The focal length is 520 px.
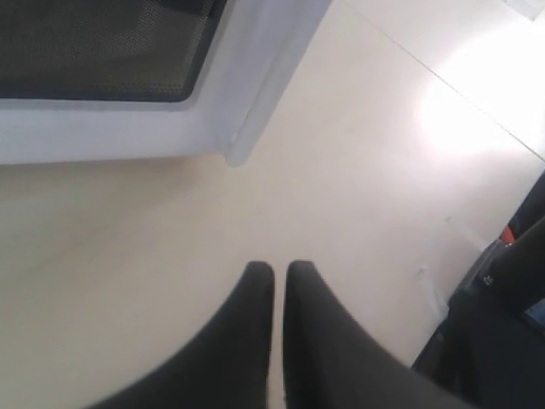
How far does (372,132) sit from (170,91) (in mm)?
326

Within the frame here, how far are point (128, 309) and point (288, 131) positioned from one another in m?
0.29

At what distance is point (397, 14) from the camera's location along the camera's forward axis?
0.98m

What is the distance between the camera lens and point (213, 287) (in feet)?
1.39

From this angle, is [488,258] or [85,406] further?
[488,258]

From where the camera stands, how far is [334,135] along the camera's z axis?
62.7 centimetres

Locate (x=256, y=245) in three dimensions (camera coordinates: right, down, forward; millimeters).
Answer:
(-15, 37, 467)

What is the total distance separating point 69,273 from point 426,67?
2.263 feet

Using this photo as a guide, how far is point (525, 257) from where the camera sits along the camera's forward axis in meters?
0.49

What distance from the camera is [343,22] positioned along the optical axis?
857mm

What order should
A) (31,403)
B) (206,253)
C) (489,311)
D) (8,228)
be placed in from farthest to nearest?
1. (489,311)
2. (206,253)
3. (8,228)
4. (31,403)

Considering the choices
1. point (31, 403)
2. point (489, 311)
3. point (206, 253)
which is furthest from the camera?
point (489, 311)

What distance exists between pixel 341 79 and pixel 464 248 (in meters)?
0.29

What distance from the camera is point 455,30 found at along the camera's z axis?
1.04 meters

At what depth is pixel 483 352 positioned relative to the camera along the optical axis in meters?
0.47

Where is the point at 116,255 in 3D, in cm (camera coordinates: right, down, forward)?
(-12.0, 3.9, 40.9)

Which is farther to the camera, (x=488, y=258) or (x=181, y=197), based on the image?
(x=488, y=258)

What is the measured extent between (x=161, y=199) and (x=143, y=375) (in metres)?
0.16

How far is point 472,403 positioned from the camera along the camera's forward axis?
0.44 m

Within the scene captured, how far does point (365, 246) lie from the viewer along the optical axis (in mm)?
519

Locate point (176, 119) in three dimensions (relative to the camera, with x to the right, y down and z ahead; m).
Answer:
(-0.081, -0.072, 0.441)

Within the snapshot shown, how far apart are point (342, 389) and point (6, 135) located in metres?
0.38

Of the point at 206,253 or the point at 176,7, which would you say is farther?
the point at 206,253
